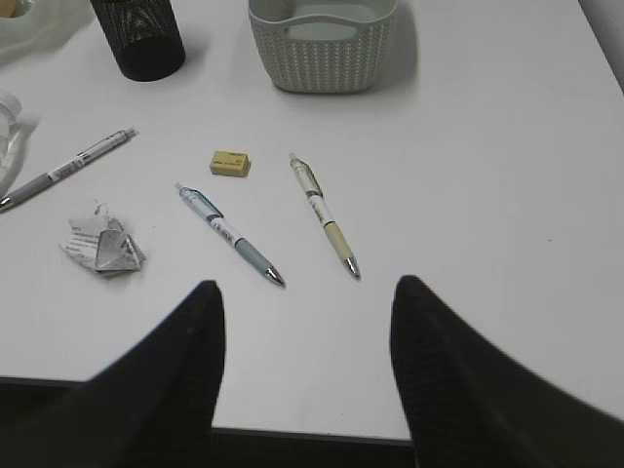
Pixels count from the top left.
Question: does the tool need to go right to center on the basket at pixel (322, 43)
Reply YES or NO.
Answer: YES

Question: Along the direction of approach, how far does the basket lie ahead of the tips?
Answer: 376mm in the pointing direction.

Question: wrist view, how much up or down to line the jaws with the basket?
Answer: About 35mm up.

